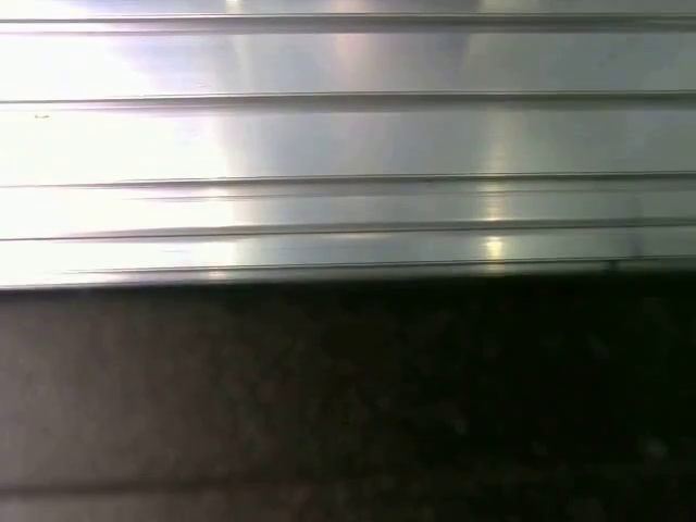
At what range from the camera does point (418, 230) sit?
0.669ft

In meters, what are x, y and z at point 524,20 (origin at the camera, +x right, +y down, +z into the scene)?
(0.086, -0.120, 0.208)

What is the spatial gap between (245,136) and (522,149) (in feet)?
0.436

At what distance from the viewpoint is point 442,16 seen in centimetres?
20.7

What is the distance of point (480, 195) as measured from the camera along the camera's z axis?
0.207 m

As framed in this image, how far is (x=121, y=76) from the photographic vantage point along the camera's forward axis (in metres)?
0.202

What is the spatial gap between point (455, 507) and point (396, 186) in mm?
139

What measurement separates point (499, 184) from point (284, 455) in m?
0.155

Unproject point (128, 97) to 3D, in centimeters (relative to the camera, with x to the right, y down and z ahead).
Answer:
(-10.4, -8.0, 20.1)

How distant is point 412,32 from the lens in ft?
0.676

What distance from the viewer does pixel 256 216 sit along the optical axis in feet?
0.672

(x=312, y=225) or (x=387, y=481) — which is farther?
(x=312, y=225)

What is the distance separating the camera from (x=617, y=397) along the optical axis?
175 mm

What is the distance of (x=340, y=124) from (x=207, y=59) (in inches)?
2.79

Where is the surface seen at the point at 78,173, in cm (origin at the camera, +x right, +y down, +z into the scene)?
(-12.8, -4.4, 20.2)

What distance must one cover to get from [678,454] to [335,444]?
0.139 metres

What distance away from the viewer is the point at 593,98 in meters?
0.207

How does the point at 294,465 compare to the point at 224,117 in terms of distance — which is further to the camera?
the point at 224,117

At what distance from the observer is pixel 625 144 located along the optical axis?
207 mm

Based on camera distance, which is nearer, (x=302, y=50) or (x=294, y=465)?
(x=294, y=465)

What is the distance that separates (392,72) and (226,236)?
0.364ft
